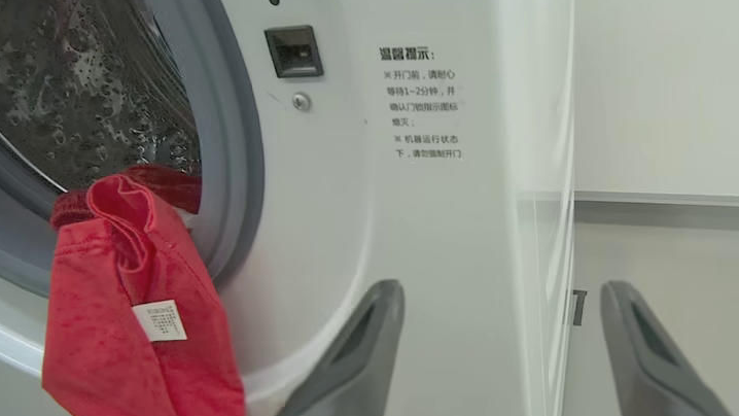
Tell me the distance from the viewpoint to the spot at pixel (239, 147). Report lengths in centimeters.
It's about 26.0 centimeters away.

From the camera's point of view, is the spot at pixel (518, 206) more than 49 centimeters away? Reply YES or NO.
NO

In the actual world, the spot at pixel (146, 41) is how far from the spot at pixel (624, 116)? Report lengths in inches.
About 25.0 inches, straight-line.

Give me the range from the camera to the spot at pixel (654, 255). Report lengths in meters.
Roughly 0.733 meters from the viewpoint.

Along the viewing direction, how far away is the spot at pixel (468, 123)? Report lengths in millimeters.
About 197 millimeters.

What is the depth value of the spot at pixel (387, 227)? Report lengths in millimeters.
The spot at pixel (387, 227) sits about 233 millimeters away.

